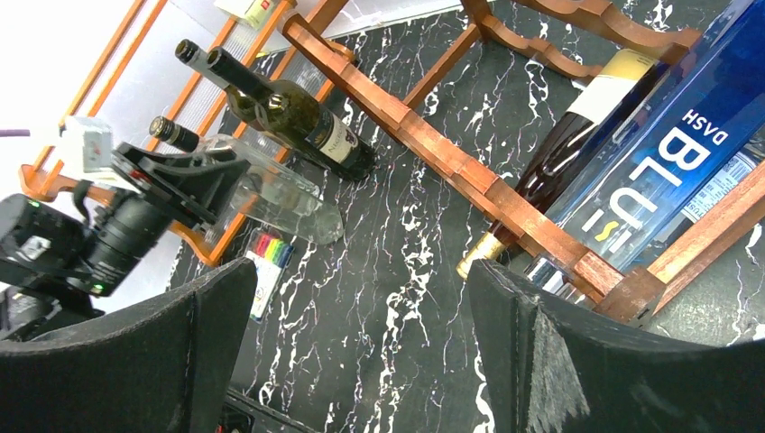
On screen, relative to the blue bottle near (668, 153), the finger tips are lower.
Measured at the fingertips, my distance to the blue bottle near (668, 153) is 25 centimeters.
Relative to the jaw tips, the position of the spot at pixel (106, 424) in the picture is lower.
